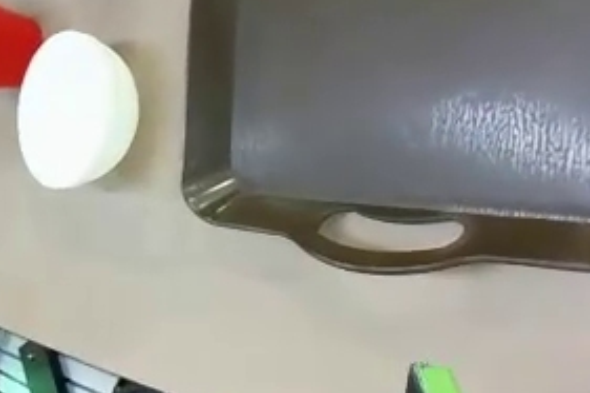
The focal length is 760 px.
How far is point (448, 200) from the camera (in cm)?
36.8
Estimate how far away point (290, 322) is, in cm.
44.3
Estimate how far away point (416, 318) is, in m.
0.38
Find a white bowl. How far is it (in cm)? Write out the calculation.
Pixel: (80, 97)
Opposite edges: (77, 32), (77, 185)
Size in pixels = 185 - 32 = 153 px
Physical size ~ 10.9 cm
Depth = focal length * physical size / size in pixels = 760 * 10.9 / 153 = 54.1 cm
